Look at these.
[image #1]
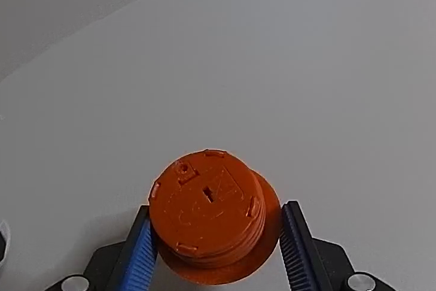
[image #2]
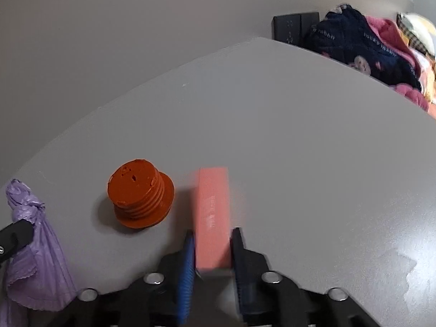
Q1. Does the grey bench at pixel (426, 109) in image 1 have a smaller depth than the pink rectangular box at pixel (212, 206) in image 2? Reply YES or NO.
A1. NO

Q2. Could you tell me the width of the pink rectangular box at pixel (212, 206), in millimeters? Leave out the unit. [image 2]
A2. 20

